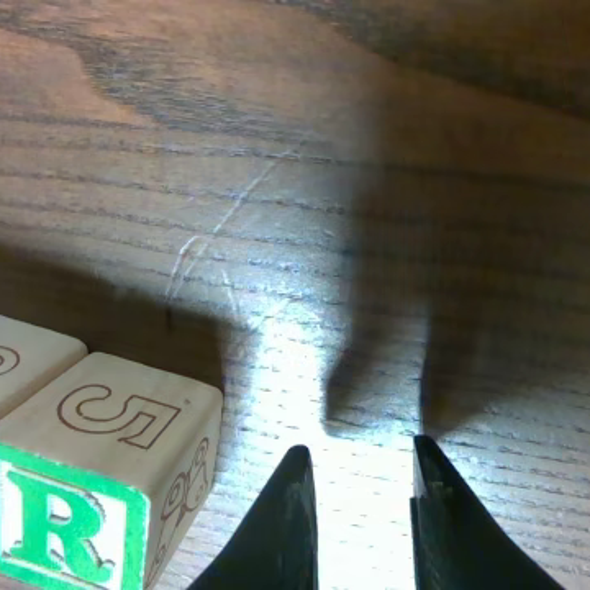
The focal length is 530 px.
The three-part move needed to put the fingertips on the cube near (x=95, y=461) is 39 mm left, 13 mm up and 9 mm back.
